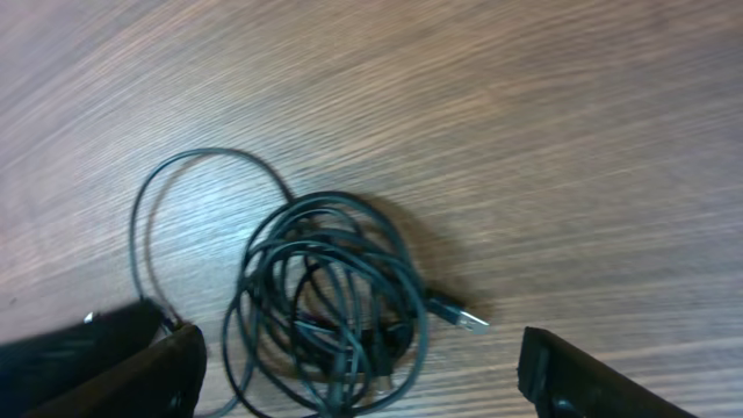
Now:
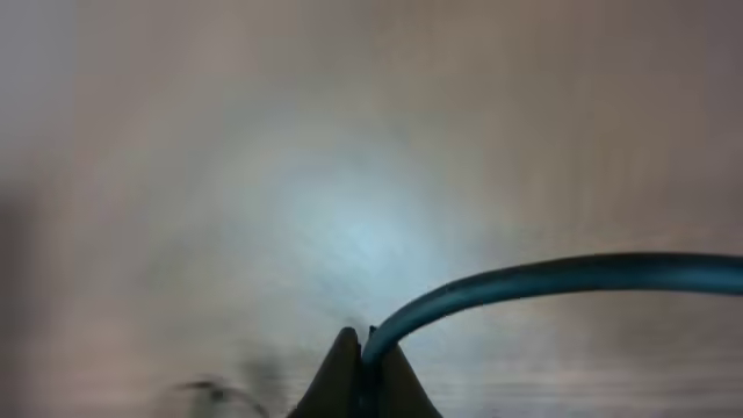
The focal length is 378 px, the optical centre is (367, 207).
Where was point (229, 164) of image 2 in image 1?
[105, 59]
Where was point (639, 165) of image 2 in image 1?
[354, 43]
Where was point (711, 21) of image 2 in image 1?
out of view
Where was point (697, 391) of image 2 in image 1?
[371, 150]
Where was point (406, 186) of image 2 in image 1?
[242, 64]
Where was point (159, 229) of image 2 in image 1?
[26, 122]
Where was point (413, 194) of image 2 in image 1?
[246, 69]
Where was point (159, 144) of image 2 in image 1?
[27, 44]
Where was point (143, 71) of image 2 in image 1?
out of view
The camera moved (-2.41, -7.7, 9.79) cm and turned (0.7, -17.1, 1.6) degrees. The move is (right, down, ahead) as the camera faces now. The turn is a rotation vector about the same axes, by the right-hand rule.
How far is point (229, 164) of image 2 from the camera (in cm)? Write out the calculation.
Match in image 1: (105, 59)
Lens distortion: small
With the camera's turn undone = (105, 59) rotated by (-0.7, 17.1, -1.6) degrees = (244, 89)
Shift in y = 89 - 164 = -75 px
Pixels from centre = 89 - 207 = -118 px
Depth = (focal length × move down - pixels from centre × move ahead) / shift = (378 × (-7.7) - (-118) × 9.79) / (-75) = (-2910.6 - (-1155.22)) / (-75) = -1755.38 / (-75) = 23.4 cm
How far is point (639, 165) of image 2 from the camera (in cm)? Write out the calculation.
Match in image 1: (354, 43)
Lens distortion: small
With the camera's turn undone = (354, 43) rotated by (-0.7, 17.1, -1.6) degrees = (464, 42)
Shift in x = 464 - 639 = -175 px
Pixels from centre = 464 - 367 = 97 px
Depth = (focal length × move right - pixels from centre × move ahead) / shift = (378 × (-2.41) - 97 × 9.79) / (-175) = (-910.98 - 949.63) / (-175) = -1860.61 / (-175) = 10.6 cm
